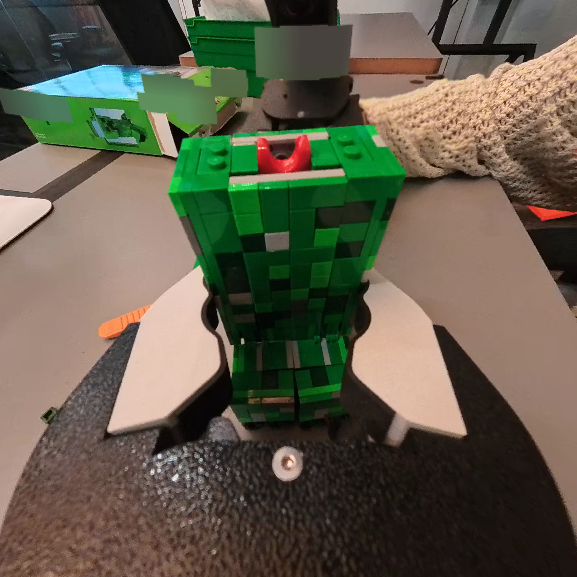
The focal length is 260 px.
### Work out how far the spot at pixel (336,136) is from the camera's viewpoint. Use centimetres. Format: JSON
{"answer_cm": 8.4}

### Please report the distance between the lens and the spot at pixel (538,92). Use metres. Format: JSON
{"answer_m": 0.262}

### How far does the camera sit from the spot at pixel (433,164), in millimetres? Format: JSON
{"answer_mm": 326}

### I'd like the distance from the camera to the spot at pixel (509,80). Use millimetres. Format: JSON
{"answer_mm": 283}

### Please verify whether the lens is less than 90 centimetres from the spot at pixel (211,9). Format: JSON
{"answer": true}

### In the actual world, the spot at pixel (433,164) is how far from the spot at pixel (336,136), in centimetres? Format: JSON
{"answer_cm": 31.4}

